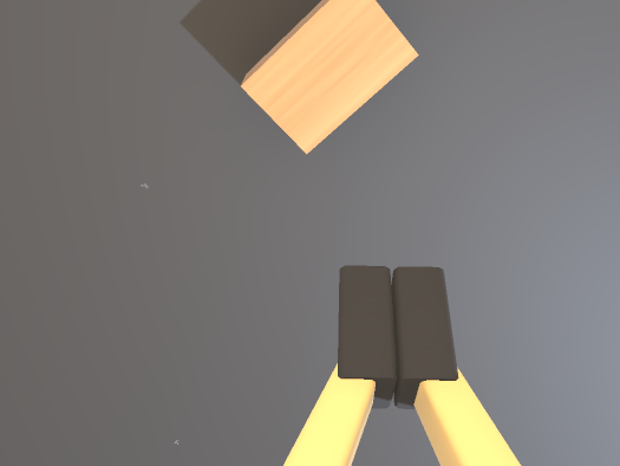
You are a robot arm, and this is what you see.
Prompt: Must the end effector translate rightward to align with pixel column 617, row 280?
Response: Yes

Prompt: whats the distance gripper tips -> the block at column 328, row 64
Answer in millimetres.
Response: 88 millimetres

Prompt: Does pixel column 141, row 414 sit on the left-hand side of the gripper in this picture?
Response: Yes

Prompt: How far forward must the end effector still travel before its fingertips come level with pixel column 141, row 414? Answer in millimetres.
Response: 34 millimetres

